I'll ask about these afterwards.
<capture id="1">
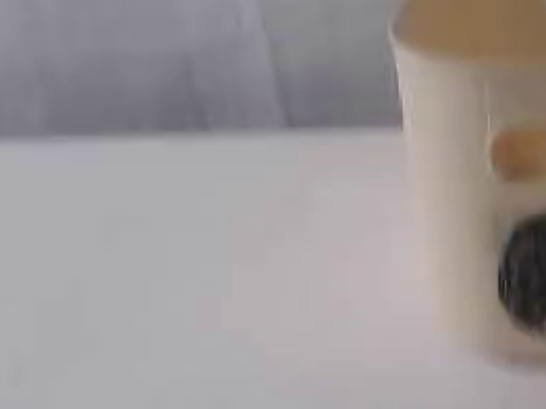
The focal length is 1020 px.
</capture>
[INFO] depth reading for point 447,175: 427mm
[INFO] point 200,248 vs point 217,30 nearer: point 200,248
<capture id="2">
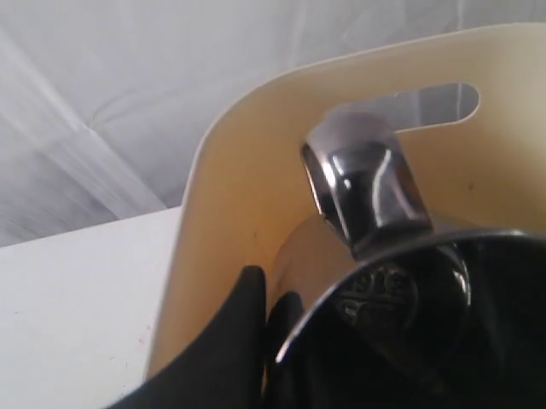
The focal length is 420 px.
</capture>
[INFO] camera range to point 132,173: 432mm
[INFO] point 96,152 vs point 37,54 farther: point 96,152
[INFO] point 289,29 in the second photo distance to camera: 312mm
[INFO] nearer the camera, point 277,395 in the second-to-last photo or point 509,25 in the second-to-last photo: point 277,395 in the second-to-last photo
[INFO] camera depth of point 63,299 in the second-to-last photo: 584mm
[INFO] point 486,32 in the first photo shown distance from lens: 606mm
